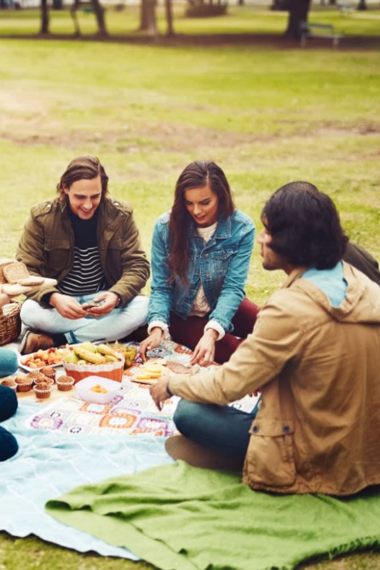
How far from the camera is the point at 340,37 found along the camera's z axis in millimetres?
32500

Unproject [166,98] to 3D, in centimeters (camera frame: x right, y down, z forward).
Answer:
(-56, -448, 2011)

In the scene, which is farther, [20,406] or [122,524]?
[20,406]

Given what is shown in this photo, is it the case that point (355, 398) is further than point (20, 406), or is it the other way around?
point (20, 406)

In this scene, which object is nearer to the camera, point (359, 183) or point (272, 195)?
point (272, 195)

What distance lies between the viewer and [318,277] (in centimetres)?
380

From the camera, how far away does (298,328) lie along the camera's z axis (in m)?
3.69

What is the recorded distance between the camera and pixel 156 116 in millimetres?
17797

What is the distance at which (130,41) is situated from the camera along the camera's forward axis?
107 ft

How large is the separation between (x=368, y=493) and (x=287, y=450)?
20.7 inches

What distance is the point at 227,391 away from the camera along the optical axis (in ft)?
12.6

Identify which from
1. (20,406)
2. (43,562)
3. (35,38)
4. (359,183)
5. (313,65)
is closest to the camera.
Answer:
(43,562)

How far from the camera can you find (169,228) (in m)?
5.80

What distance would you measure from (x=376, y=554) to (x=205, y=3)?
55.2 meters

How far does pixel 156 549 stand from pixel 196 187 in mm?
2511

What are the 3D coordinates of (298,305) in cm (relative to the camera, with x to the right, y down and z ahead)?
(48, 9, 371)

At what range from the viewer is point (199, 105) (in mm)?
19281

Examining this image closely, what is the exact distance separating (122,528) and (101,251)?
276cm

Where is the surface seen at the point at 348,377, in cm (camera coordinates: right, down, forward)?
(71, 41, 375)

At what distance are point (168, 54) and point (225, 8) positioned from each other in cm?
2772

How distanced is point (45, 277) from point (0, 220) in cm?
423

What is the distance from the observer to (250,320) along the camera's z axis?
6.02m

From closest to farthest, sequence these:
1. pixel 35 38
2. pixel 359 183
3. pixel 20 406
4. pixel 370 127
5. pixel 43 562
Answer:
pixel 43 562 < pixel 20 406 < pixel 359 183 < pixel 370 127 < pixel 35 38
